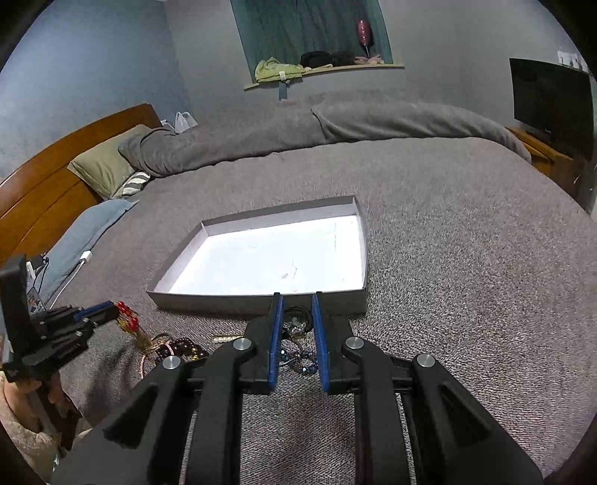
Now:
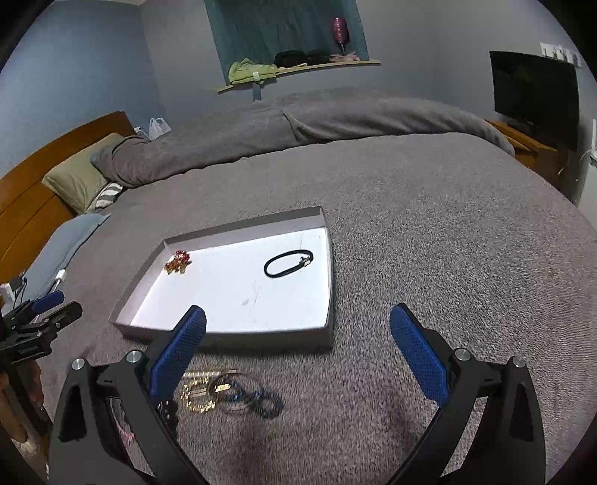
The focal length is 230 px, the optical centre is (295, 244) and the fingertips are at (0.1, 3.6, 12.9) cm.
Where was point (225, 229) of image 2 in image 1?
[262, 213]
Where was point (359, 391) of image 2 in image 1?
[390, 349]
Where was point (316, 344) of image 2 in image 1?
[351, 311]
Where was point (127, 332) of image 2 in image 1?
[164, 300]
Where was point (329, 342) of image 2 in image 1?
[363, 307]
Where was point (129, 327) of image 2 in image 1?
[167, 295]
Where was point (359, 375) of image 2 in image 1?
[389, 336]
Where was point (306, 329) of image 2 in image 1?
[345, 291]
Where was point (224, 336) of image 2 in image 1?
[263, 298]
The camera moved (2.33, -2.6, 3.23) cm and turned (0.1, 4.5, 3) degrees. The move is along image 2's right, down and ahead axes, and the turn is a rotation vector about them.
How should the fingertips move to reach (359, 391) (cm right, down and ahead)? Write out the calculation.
Match in image 1: (390, 349)
Lens distortion: too large to triangulate
Depth by eye: about 14.8 cm
Right of the camera: about 5.0 cm
Down from the camera: about 11.5 cm
From the fingertips = (right, down, depth) - fingertips = (5.0, 11.5, 14.8) - (0.1, 3.6, 12.9) = (4.9, 7.9, 1.9) cm
Between the fingers? no
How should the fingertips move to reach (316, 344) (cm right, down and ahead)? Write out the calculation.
Match in image 1: (351, 311)
Lens distortion: too large to triangulate
Depth by eye: about 18.1 cm
Right of the camera: about 1.7 cm
Down from the camera: about 8.5 cm
From the fingertips = (right, down, depth) - fingertips = (1.7, 8.5, 18.1) - (0.1, 3.6, 12.9) = (1.6, 4.9, 5.2) cm
Between the fingers? no
